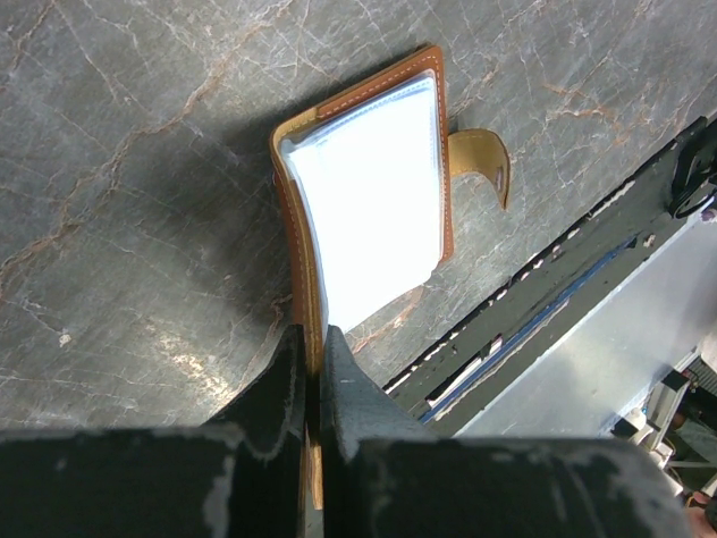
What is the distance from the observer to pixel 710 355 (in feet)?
2.565

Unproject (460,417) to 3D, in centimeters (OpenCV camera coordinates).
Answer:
(7.5, 11.2, 37.5)

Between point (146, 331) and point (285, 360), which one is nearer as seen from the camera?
point (285, 360)

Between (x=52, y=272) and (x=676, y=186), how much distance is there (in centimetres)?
42.3

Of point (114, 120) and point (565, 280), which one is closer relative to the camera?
point (114, 120)

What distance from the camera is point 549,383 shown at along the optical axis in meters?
0.462

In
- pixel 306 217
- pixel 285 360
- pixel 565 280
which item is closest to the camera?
pixel 285 360

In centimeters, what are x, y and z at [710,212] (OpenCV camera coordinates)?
(31.8, -5.1, 46.7)

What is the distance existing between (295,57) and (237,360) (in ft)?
0.402

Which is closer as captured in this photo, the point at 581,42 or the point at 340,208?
the point at 340,208

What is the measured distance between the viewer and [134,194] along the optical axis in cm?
14.3

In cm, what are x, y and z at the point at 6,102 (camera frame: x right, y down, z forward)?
(-8.6, -4.1, 11.2)

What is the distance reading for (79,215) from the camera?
13.6 centimetres

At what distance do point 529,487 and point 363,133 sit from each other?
154 mm

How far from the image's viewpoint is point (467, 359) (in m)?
0.338

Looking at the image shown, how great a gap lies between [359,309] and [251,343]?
4.9 centimetres

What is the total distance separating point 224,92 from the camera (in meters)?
0.144

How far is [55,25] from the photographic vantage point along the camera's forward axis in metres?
0.111

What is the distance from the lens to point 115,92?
12.6 centimetres

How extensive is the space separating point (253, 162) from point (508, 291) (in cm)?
21.2

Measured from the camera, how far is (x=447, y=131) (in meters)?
0.212

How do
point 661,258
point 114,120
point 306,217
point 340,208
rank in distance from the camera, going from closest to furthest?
point 114,120 < point 306,217 < point 340,208 < point 661,258

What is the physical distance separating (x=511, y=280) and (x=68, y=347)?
10.04 inches
